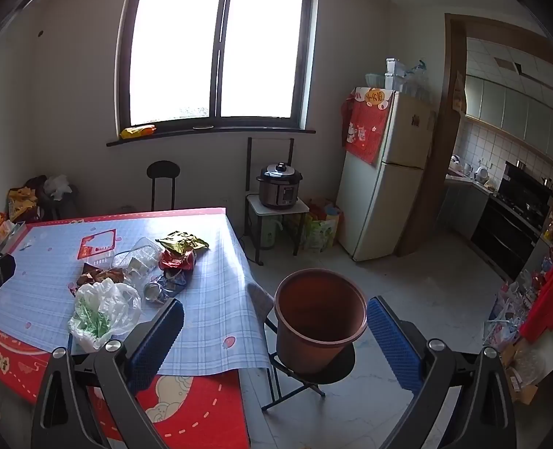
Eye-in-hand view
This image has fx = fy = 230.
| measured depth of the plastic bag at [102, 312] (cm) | 31.5 |
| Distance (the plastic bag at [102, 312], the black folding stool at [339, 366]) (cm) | 72.1 |
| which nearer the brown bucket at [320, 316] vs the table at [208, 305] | table |
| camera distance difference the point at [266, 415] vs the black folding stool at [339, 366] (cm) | 13.3 |
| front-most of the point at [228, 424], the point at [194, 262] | point at [228, 424] |
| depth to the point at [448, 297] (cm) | 148.8 |
